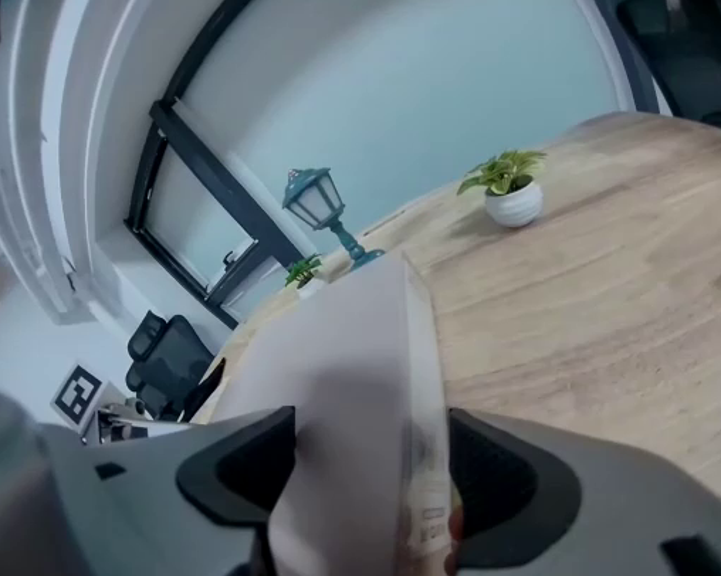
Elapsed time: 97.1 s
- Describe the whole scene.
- A gripper with black fingertips is at a wooden table, with a white box between its fingers. Behind the box are potted plants and a small teal lamp-post ornament. The view is tilted, with windows, a dark office chair and a black-and-white square marker in the background.
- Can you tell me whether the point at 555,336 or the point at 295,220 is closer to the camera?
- The point at 555,336.
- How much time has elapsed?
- 97.1 s
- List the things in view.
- White box, potted plants, lamp-post ornament, wooden table, dark chair, windows, square marker, gripper
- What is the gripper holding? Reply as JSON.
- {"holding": "white box"}
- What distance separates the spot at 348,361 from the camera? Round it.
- 4 inches.
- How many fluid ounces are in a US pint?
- There are 16 US fluid ounces in a US pint.
